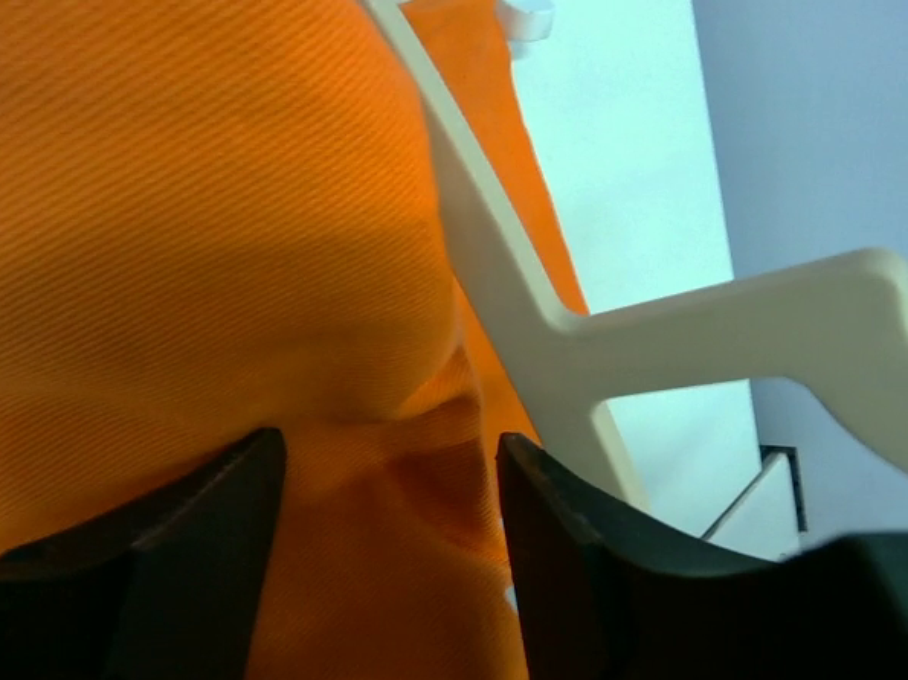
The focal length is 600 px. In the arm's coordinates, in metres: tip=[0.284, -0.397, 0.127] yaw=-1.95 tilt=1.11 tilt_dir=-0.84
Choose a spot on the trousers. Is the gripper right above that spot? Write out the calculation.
Trousers: pixel (162, 230)
Going straight down, the gripper lands at: (376, 442)
Gap right in the picture ≈ -0.064 m
Gap up in the picture ≈ 0.037 m
Picture right, in the arm's axes = (cos(yaw), sin(yaw)) = (cos(-1.95), sin(-1.95)) = (-0.370, -0.929)
Picture up, in the arm's axes = (-sin(yaw), cos(yaw)) = (0.929, -0.370)
Move = gap right × picture right + gap up × picture up = -0.064 × (-0.370, -0.929) + 0.037 × (0.929, -0.370) = (0.058, 0.046) m
New position = tip + move = (0.284, -0.397) + (0.058, 0.046) = (0.342, -0.351) m
Distance to move = √(0.058² + 0.046²) = 0.074 m
Lined up (within 0.02 m)? 0.074 ≥ 0.02, so no
